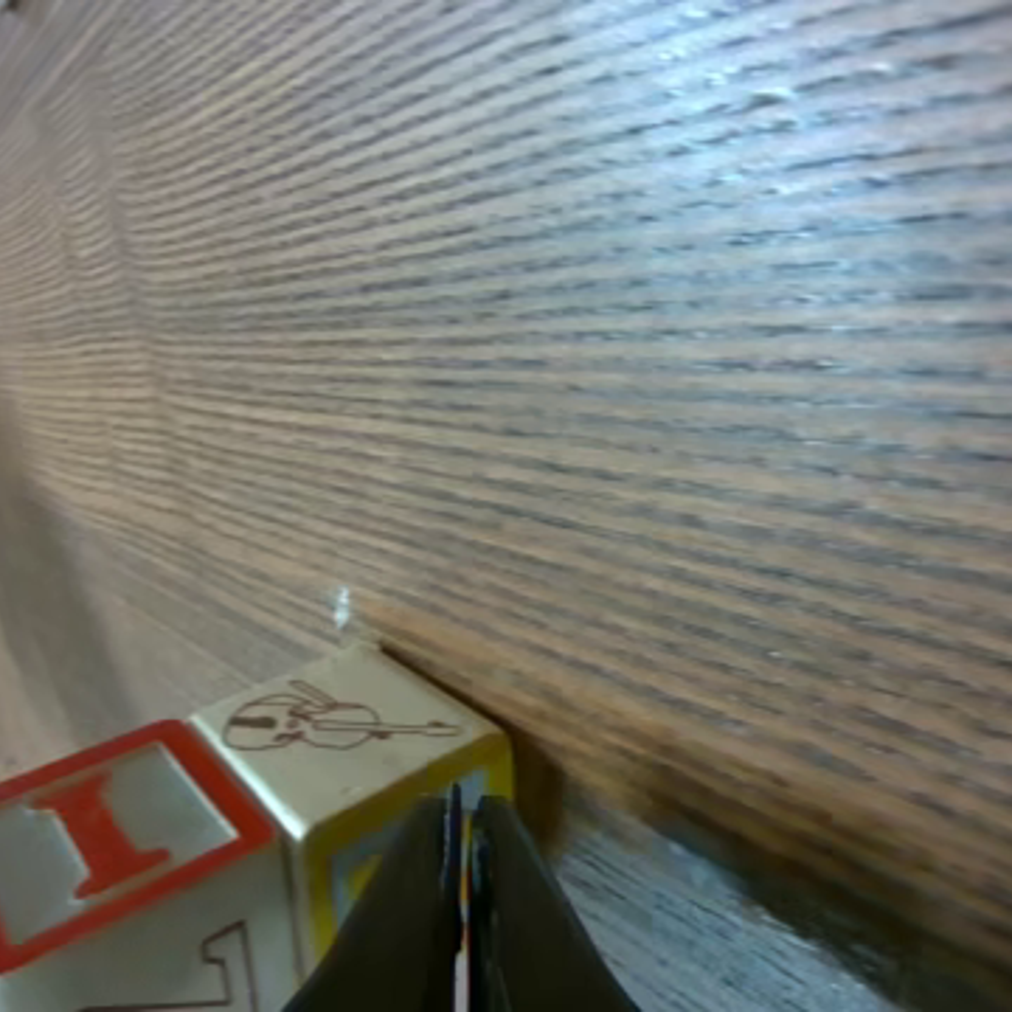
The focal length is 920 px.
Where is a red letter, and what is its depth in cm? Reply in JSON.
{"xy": [113, 858], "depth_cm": 9.4}
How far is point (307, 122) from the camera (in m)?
0.11
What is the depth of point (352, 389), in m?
0.12
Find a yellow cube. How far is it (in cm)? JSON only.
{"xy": [344, 740], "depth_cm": 11.0}
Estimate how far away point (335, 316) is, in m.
0.12
